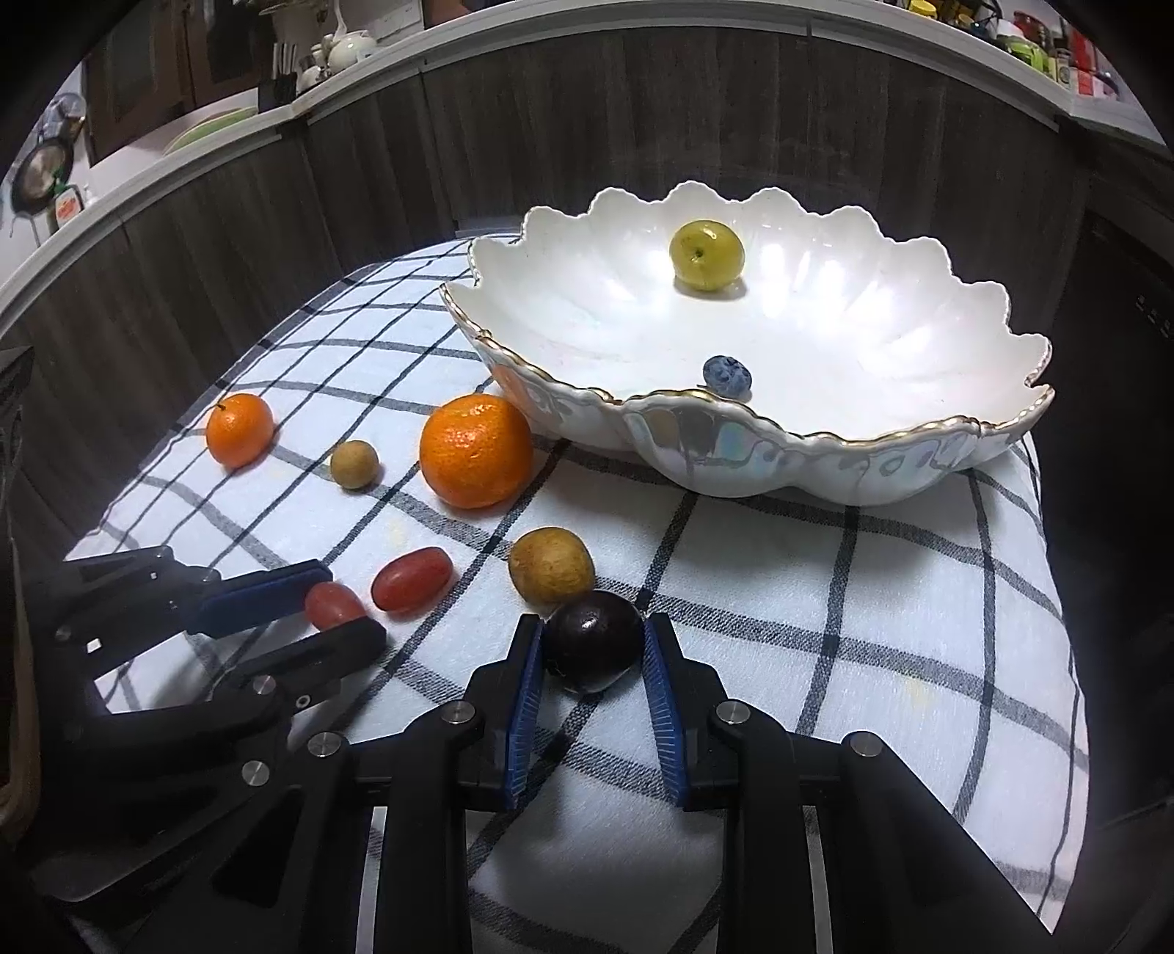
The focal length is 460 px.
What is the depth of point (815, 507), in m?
0.154
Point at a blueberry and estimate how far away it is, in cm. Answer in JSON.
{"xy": [727, 374], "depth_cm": 18.2}
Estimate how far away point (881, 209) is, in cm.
40.4
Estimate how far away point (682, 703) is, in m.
0.084
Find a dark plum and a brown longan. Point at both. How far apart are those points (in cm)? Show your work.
Dark plum: at (592, 639), depth ≈ 11.0 cm
Brown longan: at (552, 567), depth ≈ 12.8 cm
Offset in the image plane ≈ 1.9 cm
Depth offset = 12.8 - 11.0 = 1.8 cm
Distance = √(offset in the image plane² + depth offset²) = √(1.9² + 1.8²) = 2.6 cm
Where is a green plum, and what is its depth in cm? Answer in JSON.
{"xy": [707, 255], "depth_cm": 23.7}
